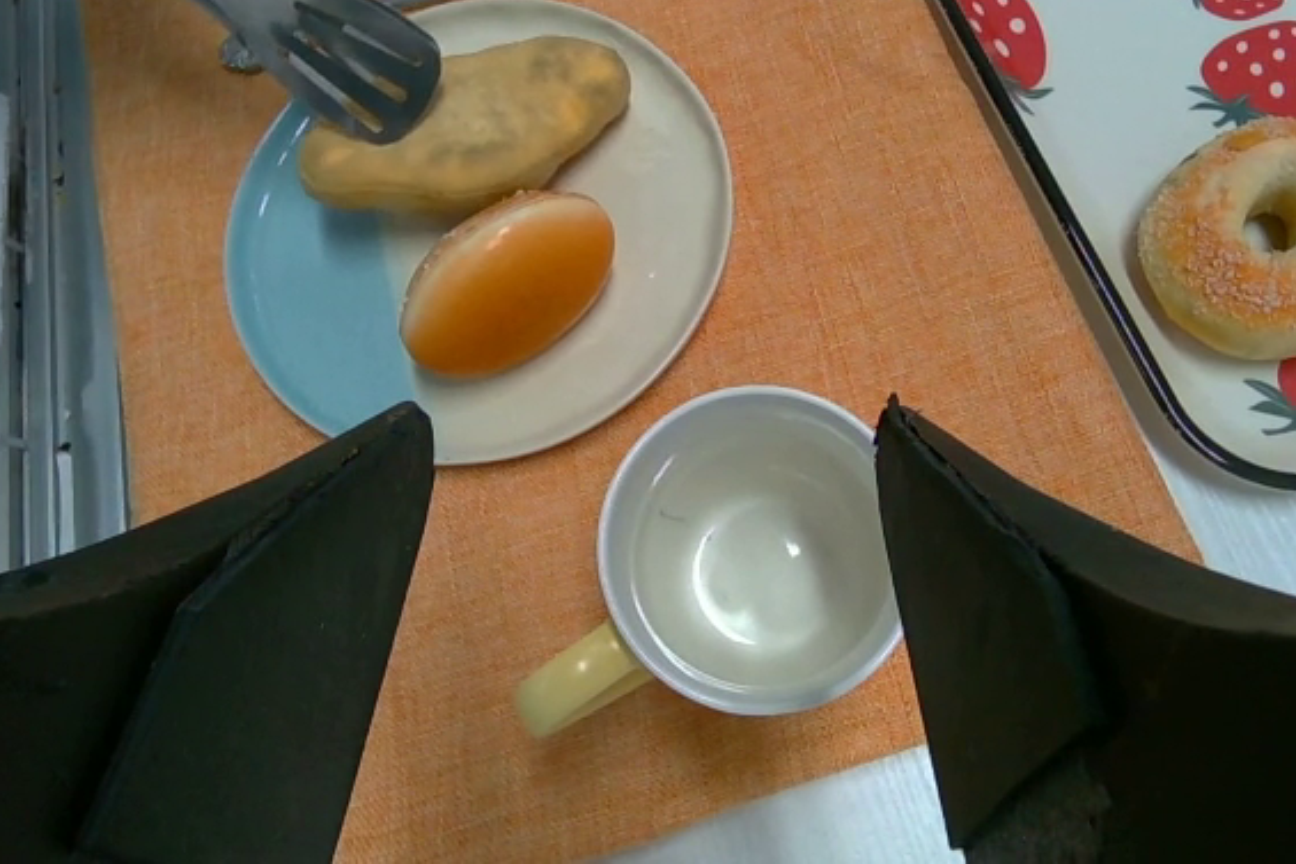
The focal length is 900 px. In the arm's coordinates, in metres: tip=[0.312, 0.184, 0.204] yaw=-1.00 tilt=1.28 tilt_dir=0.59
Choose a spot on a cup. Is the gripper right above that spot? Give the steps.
Cup: pixel (748, 555)
Spot straight below the gripper: (704, 566)
Gap right in the image ≈ 0.016 m
Gap up in the image ≈ 0.004 m
Image right, in the arm's axes = (cos(yaw), sin(yaw)) = (cos(-1.00), sin(-1.00)) = (0.540, -0.841)
Image up, in the arm's axes = (-sin(yaw), cos(yaw)) = (0.841, 0.540)
Move = gap right × image right + gap up × image up = 0.016 × (0.540, -0.841) + 0.004 × (0.841, 0.540) = (0.012, -0.011) m
Target = tip + move = (0.312, 0.184) + (0.012, -0.011) = (0.324, 0.173) m
Distance to move = √(0.012² + (-0.011)²) = 0.016 m
Lined up (within 0.02 m)? 0.016 < 0.02, so yes
